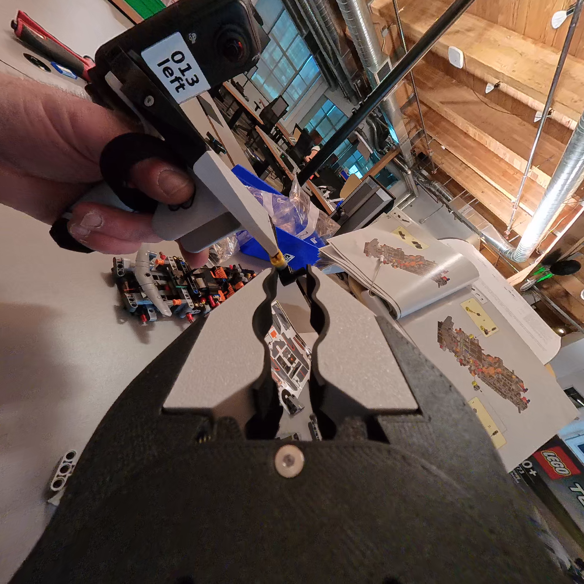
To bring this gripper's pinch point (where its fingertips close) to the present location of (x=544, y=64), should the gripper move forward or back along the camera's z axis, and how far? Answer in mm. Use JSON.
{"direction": "forward", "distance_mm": 2524}

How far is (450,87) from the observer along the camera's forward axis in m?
4.376

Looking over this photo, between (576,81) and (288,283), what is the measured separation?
14.166ft

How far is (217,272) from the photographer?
402mm

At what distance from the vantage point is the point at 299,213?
549 millimetres

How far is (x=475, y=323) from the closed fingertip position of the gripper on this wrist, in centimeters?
42.1

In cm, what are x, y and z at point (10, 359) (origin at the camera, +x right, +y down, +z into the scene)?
(-21.5, 5.2, 18.8)

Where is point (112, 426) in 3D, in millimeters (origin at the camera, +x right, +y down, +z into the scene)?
(-43, 32, 59)

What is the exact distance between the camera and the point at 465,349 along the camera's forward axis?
1.309 ft

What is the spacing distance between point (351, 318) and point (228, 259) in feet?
1.437

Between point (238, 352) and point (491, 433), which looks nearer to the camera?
point (238, 352)

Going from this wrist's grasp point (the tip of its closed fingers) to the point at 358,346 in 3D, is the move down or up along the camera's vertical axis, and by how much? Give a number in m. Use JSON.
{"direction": "down", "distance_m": 0.033}

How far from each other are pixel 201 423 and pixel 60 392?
0.219 metres

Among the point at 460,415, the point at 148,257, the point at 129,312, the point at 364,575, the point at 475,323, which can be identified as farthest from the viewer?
the point at 475,323

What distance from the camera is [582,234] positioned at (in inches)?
135.98

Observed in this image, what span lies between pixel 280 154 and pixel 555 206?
351.0cm

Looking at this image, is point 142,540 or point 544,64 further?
point 544,64

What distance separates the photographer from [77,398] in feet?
0.663

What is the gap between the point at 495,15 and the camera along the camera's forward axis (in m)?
2.955

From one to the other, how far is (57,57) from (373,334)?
76.5 centimetres

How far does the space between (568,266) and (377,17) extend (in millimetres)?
5762

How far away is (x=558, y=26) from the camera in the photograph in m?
2.294

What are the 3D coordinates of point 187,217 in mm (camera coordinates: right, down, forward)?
(-62, -45, 146)

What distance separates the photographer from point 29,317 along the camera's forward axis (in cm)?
21.1

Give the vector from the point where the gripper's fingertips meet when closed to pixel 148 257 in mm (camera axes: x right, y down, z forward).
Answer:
(-177, -27, 148)

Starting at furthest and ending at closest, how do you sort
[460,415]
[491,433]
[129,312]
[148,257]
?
1. [491,433]
2. [148,257]
3. [129,312]
4. [460,415]
